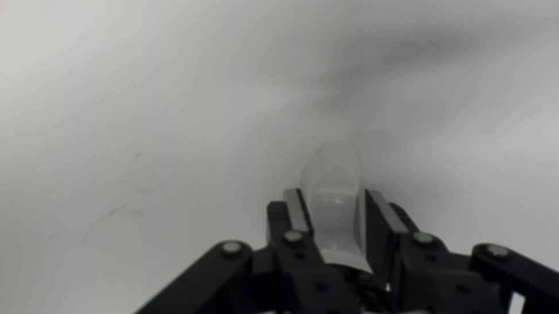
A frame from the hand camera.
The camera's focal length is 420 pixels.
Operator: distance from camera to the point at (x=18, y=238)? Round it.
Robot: 12 inches
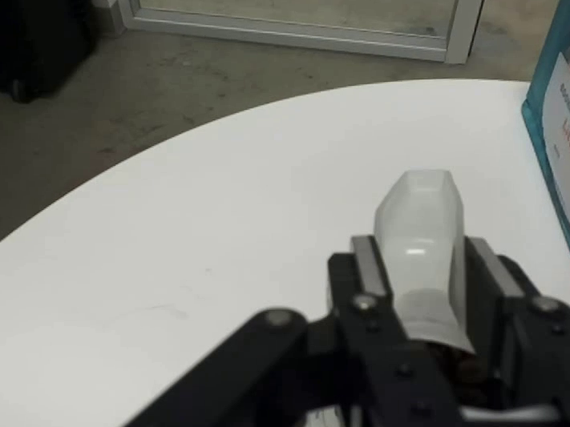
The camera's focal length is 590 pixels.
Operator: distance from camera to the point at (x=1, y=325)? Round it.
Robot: 16 inches
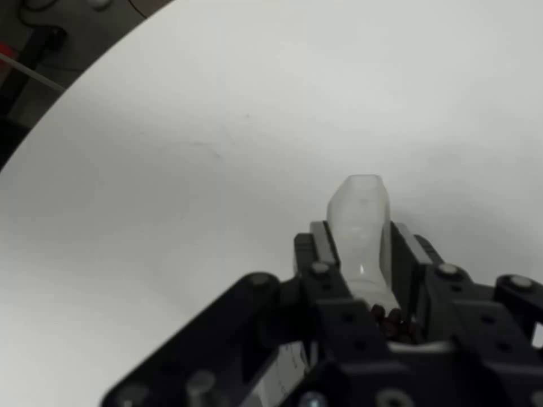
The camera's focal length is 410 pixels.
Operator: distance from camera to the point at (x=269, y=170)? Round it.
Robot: 12 inches
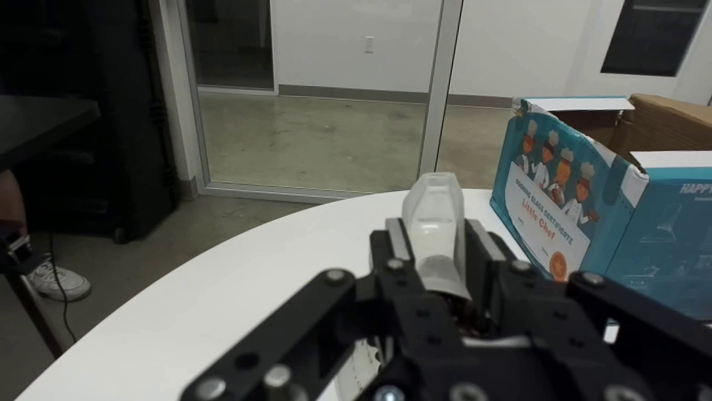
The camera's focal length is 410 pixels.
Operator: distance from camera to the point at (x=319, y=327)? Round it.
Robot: 4 inches
